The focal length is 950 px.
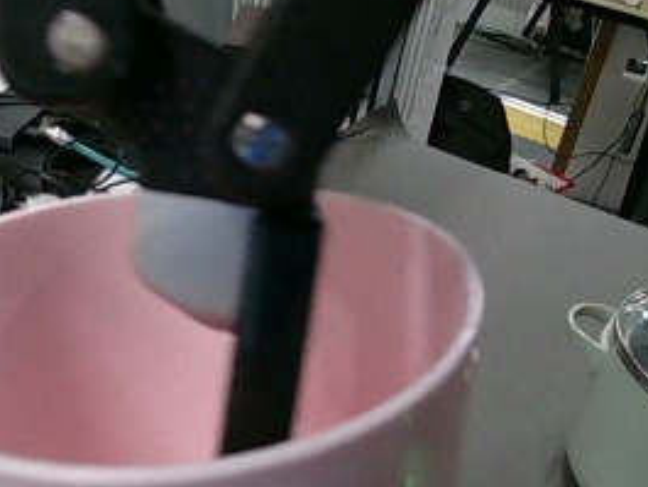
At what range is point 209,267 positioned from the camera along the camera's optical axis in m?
0.11

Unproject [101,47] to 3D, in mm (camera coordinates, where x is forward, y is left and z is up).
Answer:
(102, 24, 21)

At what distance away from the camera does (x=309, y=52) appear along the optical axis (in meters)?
0.10

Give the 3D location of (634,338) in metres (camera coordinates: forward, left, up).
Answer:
(0.721, -0.233, -0.072)

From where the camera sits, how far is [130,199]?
138 millimetres

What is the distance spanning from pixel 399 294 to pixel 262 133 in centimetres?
3.8

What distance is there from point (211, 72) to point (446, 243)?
0.04 metres

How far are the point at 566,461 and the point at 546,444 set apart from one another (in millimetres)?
23

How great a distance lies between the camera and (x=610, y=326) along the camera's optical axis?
762mm

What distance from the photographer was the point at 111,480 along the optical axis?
0.255 feet

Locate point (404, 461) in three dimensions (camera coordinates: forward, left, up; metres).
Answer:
(0.090, -0.008, -0.021)

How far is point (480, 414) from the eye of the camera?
83.6 cm

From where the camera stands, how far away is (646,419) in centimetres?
67.3

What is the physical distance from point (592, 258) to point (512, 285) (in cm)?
16.0

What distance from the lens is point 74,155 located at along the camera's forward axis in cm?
103.5

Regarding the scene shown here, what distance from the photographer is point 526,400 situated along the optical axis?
86.9 centimetres

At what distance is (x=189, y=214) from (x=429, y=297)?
0.112 ft
